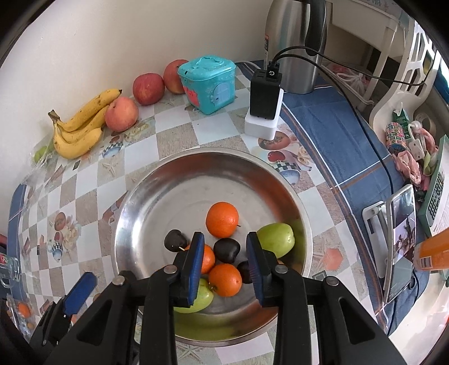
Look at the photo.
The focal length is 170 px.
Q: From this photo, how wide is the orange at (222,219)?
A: 0.034 meters.
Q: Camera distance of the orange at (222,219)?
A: 0.176 meters.
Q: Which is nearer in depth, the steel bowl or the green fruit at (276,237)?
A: The green fruit.
